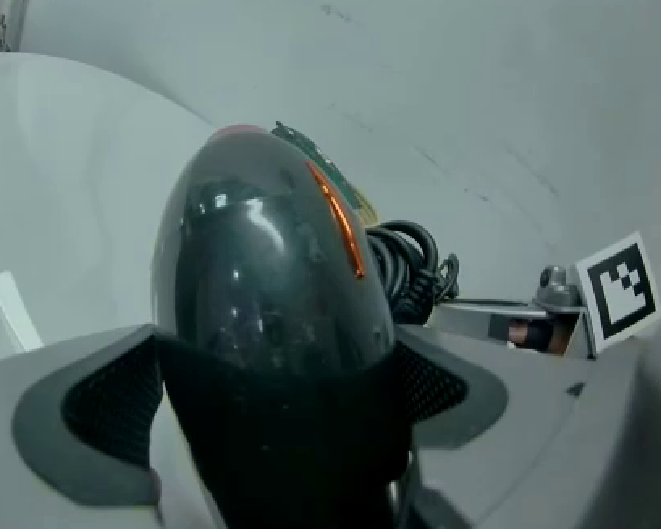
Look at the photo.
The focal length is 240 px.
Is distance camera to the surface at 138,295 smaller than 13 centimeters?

nope

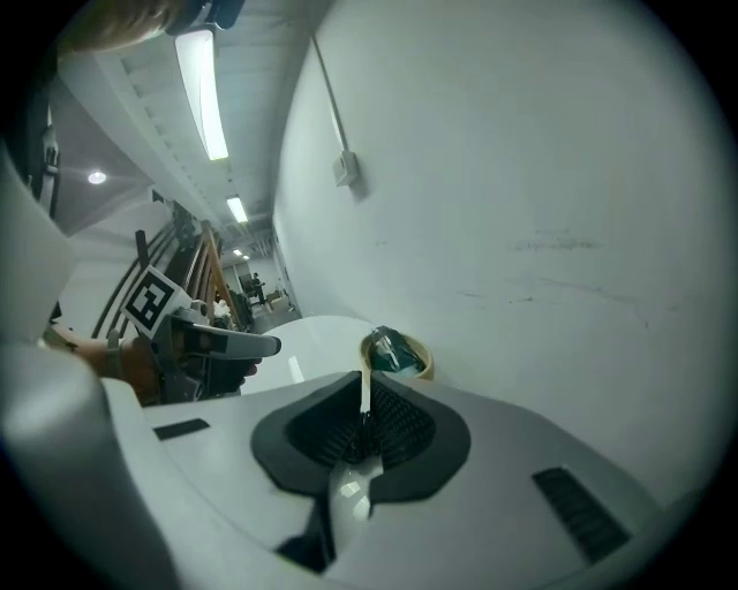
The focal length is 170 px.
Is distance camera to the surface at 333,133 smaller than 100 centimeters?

yep

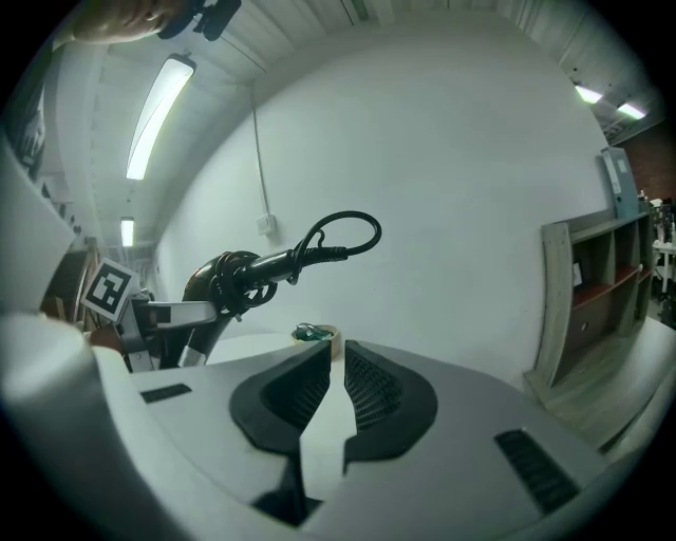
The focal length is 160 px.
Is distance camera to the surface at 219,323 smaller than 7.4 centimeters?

nope

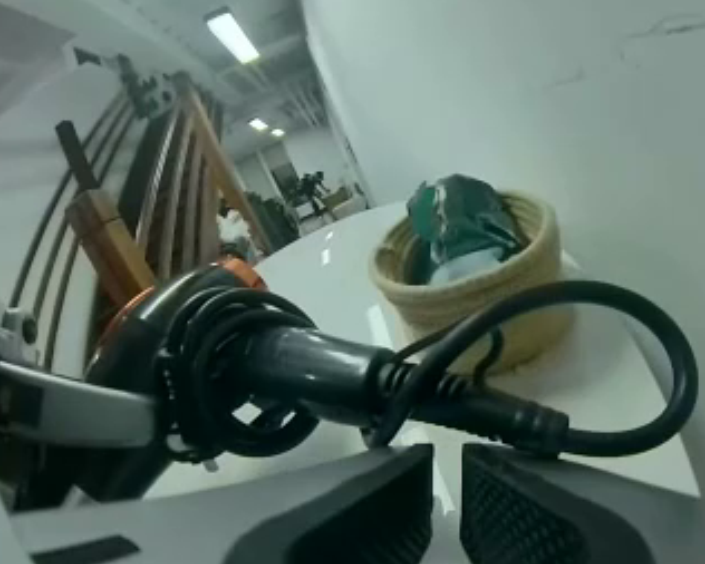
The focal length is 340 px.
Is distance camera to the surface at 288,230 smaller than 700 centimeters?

yep

